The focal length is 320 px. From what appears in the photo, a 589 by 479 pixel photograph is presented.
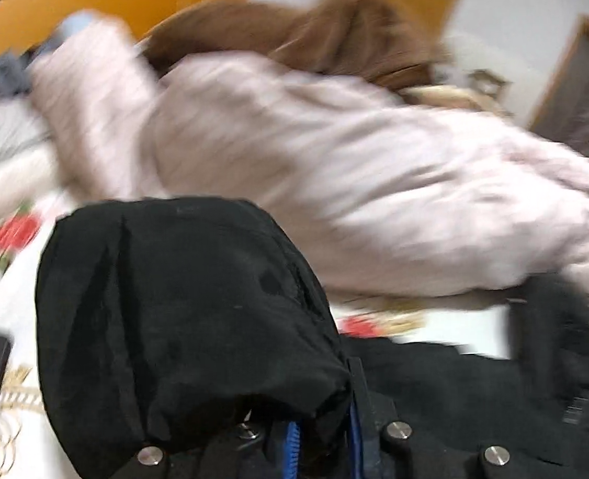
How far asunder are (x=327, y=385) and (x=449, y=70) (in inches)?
111.71

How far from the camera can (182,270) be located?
0.10m

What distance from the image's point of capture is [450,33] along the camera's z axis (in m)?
2.01

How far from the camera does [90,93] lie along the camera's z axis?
36.2 cm

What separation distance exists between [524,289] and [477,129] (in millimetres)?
260

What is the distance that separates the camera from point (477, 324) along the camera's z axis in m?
0.41

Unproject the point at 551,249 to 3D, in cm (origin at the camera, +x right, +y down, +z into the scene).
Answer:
(44.2, 0.2, 42.8)

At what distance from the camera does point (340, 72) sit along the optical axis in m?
0.48

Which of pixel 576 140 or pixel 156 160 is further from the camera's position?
pixel 576 140

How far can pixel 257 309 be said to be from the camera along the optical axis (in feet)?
0.30

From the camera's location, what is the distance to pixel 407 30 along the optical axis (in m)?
0.45

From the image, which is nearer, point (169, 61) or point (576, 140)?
point (169, 61)

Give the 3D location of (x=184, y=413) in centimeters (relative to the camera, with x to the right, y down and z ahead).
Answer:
(-3.1, 4.5, 7.3)

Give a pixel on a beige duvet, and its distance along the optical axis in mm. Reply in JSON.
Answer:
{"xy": [378, 175], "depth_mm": 315}

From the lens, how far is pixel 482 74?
199.7 centimetres

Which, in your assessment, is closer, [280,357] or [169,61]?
[280,357]

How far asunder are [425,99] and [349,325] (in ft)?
1.35

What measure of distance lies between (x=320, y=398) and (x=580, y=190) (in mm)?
662
